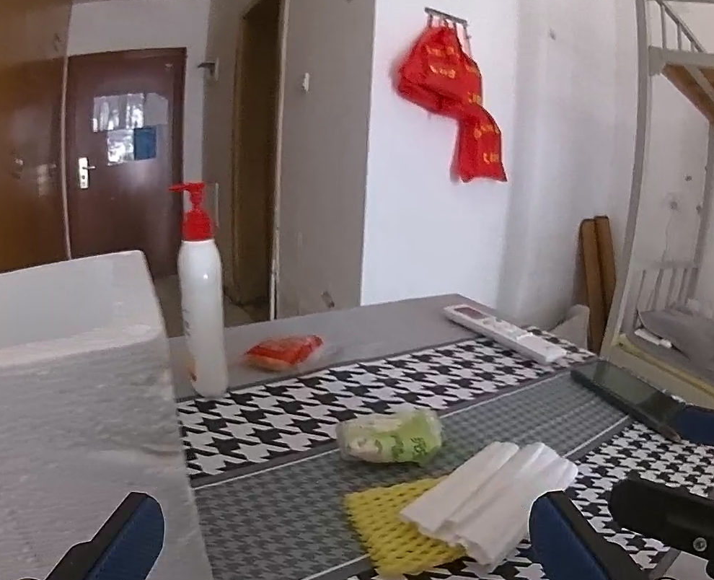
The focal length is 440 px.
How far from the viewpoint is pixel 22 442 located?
0.369 ft

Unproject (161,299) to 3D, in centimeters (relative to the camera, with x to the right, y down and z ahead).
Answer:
(-144.8, 3.0, 308.4)

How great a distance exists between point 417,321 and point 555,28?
1975 millimetres

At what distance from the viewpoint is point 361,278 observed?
1590 millimetres

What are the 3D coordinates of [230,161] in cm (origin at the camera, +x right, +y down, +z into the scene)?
(-84.6, -89.6, 287.2)

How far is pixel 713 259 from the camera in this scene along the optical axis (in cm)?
172.6

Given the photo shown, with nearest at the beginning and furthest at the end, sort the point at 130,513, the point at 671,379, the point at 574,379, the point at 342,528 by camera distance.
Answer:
1. the point at 130,513
2. the point at 342,528
3. the point at 574,379
4. the point at 671,379

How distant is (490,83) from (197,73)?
9.178 ft

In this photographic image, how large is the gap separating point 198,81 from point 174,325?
223.1 cm

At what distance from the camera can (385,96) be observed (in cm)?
143.7

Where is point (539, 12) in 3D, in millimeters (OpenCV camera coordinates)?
(846, -1352, 1680)

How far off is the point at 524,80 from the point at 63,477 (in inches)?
82.18

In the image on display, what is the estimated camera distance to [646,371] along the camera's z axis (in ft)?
4.24

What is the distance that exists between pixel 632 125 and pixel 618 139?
131mm

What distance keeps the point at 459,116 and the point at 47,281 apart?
1.56m

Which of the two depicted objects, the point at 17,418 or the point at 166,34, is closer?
the point at 17,418

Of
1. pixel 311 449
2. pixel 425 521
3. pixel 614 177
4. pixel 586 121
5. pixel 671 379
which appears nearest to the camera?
pixel 425 521

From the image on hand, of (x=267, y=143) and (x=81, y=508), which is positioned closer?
(x=81, y=508)

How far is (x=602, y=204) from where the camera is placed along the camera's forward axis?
2268mm

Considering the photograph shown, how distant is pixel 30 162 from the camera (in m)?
1.79

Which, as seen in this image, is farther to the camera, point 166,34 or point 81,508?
point 166,34

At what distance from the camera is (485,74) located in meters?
1.62

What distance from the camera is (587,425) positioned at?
1.256 ft
